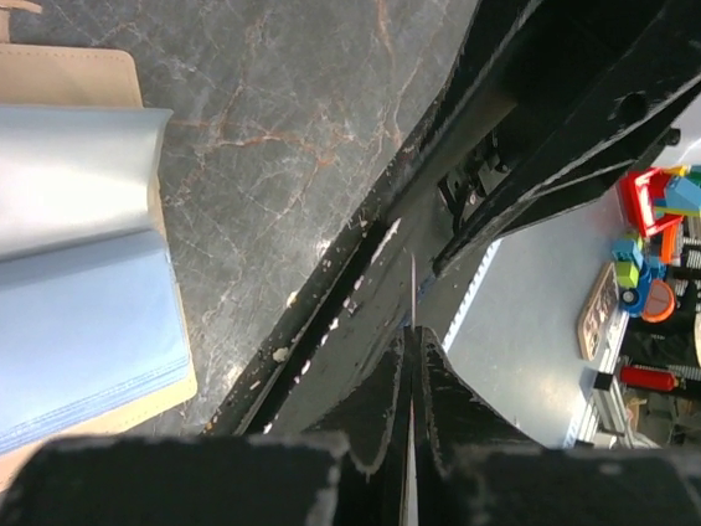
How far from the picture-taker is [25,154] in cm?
19.8

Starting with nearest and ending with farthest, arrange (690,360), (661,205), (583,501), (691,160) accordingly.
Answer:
(583,501) < (691,160) < (661,205) < (690,360)

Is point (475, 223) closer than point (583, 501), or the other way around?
point (583, 501)

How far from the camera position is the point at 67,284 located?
21.9 cm

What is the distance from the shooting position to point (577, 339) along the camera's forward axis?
0.693 m

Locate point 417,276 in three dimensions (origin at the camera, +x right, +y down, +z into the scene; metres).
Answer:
(0.052, 0.010, 0.405)

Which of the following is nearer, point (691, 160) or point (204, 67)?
point (204, 67)

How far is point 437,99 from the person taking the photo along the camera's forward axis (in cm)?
41.8

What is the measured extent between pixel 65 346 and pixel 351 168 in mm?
193

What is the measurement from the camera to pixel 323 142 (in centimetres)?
32.8

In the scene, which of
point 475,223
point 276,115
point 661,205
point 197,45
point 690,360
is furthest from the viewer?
point 690,360

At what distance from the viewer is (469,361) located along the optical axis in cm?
47.5

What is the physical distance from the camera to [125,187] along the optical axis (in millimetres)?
232

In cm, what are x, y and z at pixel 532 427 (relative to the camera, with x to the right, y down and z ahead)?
(21.0, 19.0, 59.6)

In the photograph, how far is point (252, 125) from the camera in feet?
0.954

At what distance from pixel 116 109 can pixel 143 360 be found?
105 millimetres

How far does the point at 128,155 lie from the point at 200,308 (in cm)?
8.5

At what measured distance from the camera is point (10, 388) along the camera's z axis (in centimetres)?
20.9

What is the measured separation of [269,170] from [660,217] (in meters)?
0.730

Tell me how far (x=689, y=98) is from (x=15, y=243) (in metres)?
0.234

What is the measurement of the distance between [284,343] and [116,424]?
0.103m

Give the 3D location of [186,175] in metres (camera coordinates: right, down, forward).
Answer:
(-0.076, -0.041, 0.266)

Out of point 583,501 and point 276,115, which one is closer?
point 583,501
